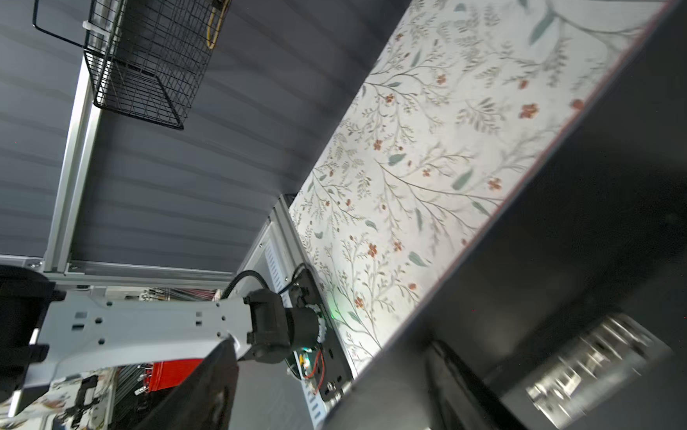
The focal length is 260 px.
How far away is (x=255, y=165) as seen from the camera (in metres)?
0.572

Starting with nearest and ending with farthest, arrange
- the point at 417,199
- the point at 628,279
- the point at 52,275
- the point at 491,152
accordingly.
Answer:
1. the point at 628,279
2. the point at 491,152
3. the point at 417,199
4. the point at 52,275

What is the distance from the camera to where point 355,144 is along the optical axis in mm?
477

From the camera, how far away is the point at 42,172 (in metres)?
0.402

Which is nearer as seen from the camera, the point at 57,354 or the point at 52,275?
the point at 57,354

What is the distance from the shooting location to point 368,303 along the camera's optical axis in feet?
1.295

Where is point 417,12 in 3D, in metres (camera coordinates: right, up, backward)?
(0.120, 0.313, -0.426)

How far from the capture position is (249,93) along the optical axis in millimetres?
476

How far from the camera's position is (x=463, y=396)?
0.249 ft

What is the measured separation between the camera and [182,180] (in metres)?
0.521

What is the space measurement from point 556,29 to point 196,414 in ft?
1.336

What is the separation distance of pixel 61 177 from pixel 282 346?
1.415 feet

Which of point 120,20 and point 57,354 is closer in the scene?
point 57,354

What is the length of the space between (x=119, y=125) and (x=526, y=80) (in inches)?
23.10

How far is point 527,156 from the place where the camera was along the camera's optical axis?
279mm

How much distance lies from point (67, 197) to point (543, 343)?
678mm

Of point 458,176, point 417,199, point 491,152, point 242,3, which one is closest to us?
point 491,152

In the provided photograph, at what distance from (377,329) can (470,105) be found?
30.3 cm

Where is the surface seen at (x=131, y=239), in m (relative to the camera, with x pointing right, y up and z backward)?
(-0.454, -0.048, -0.548)

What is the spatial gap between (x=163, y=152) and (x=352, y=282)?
40.8 centimetres

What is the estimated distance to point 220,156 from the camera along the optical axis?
1.723ft

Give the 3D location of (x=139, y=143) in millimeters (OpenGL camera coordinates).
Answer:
(-361, 119, -445)
